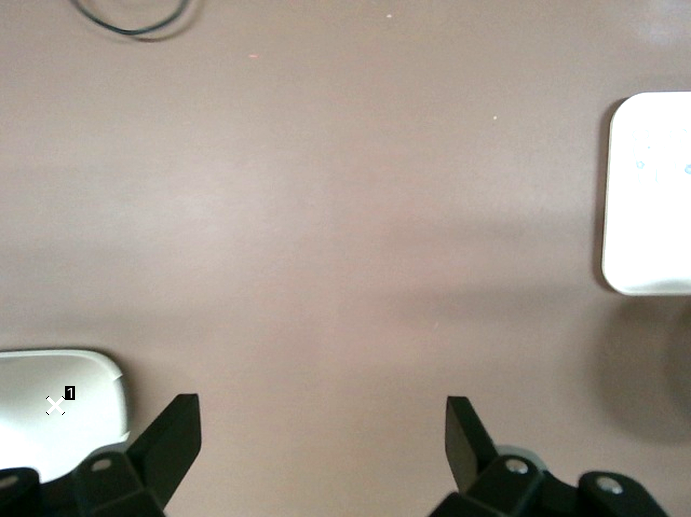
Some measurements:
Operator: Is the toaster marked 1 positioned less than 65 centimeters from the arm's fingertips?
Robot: Yep
